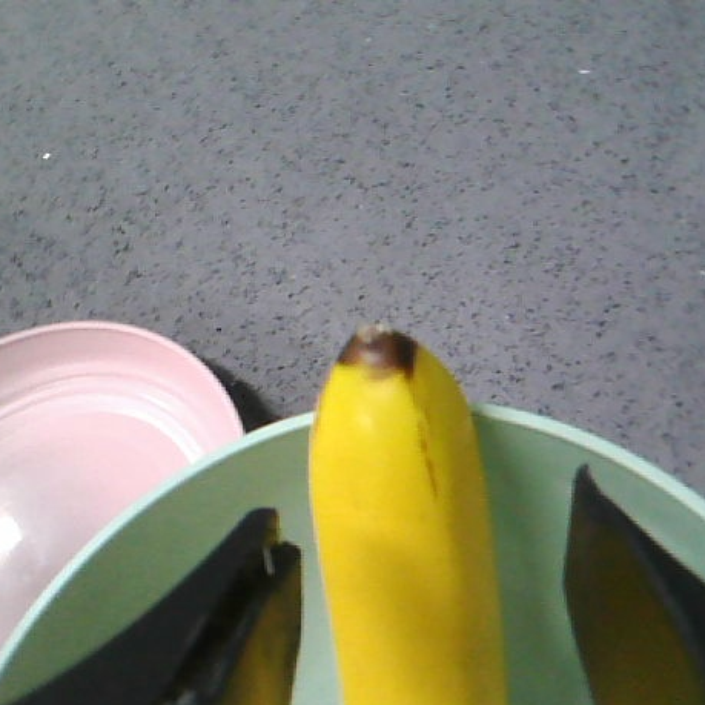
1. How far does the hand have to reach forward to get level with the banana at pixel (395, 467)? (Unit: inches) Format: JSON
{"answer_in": 1.6}
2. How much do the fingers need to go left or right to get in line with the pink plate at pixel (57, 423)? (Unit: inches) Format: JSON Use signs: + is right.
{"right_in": -6.1}
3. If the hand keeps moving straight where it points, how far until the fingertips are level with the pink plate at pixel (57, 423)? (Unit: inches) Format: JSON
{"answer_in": 7.5}
